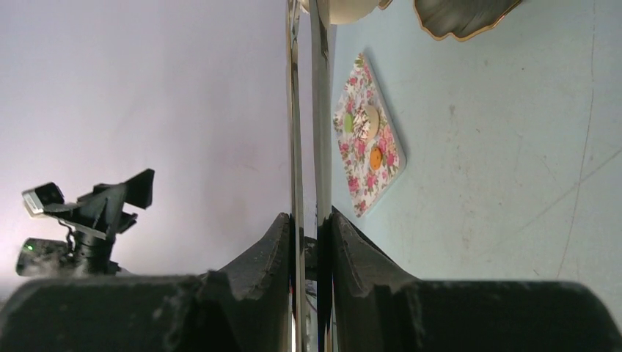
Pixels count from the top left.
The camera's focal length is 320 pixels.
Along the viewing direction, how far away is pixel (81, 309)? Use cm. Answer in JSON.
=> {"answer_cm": 3.2}
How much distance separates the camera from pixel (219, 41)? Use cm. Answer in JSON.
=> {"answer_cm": 84.4}
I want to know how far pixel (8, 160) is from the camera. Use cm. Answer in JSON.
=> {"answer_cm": 78.0}
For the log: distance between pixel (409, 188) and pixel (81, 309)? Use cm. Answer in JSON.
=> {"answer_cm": 51.3}
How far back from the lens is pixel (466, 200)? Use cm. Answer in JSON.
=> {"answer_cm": 38.9}
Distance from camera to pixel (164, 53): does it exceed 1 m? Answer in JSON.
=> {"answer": false}
